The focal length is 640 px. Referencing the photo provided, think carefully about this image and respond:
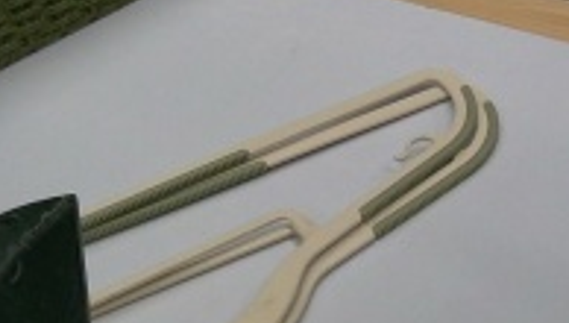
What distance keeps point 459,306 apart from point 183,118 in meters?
0.209

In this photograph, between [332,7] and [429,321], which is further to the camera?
[332,7]

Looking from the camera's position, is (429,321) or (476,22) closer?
(429,321)

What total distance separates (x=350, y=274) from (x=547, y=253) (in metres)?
0.086

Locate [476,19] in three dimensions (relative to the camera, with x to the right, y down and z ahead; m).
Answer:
(0.133, -0.098, 0.439)

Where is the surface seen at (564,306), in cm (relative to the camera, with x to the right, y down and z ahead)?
(11.3, 5.9, 25.1)

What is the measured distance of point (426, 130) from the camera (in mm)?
351

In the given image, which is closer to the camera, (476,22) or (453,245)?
(453,245)

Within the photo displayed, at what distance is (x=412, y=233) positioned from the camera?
0.967 ft

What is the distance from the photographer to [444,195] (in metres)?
0.311

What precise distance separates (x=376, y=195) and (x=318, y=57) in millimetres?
151

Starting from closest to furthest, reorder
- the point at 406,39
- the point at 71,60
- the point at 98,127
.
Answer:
1. the point at 98,127
2. the point at 406,39
3. the point at 71,60

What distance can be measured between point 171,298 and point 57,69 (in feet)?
0.819

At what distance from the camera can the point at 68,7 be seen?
0.499 metres

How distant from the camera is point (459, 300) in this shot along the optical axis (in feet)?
0.858

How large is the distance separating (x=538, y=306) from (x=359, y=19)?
0.269 metres

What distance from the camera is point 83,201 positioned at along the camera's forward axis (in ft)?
1.141

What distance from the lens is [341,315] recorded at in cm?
26.4

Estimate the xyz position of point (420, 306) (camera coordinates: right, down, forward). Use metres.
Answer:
(0.057, 0.060, 0.262)

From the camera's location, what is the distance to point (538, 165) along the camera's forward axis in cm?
31.7

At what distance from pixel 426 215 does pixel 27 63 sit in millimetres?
329

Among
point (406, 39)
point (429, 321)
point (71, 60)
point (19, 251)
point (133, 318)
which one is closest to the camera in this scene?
point (19, 251)

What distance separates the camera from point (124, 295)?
287 mm
